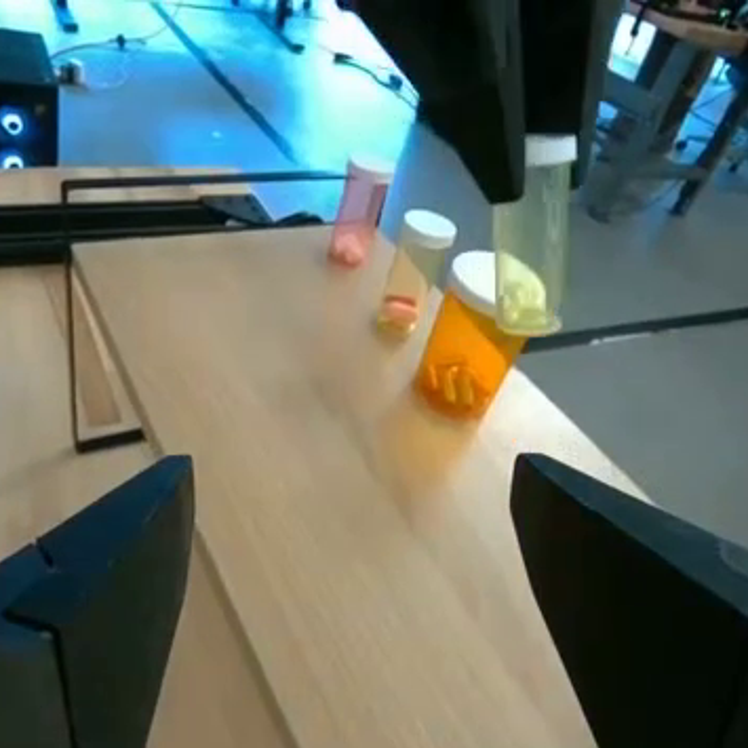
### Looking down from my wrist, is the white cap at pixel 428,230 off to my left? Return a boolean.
False

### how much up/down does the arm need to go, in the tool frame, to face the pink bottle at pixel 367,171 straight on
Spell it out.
Twenty-six millimetres up

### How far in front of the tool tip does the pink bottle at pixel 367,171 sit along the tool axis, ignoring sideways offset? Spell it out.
Two hundred ninety-two millimetres

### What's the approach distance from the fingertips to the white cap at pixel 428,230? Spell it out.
Two hundred thirty-five millimetres

